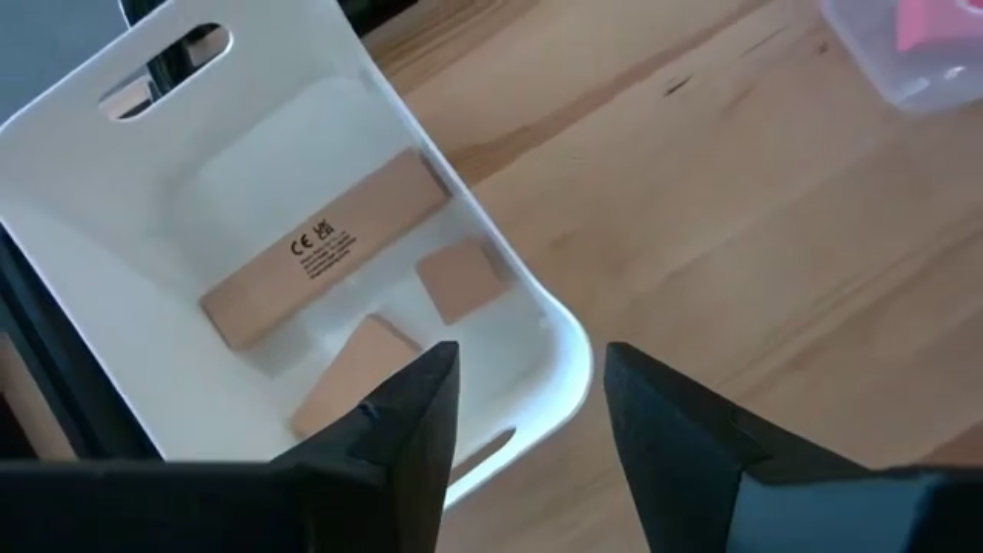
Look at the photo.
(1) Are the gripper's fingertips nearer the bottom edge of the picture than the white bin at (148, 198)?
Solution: Yes.
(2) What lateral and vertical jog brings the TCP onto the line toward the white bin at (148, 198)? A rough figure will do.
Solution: 18 centimeters left and 1 centimeter up.
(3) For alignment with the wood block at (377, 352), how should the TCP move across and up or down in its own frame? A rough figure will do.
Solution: Move the gripper 7 centimeters left and 6 centimeters down.
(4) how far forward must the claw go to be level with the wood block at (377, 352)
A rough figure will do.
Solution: 11 centimeters.
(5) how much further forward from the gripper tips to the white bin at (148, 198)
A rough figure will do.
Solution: 14 centimeters.
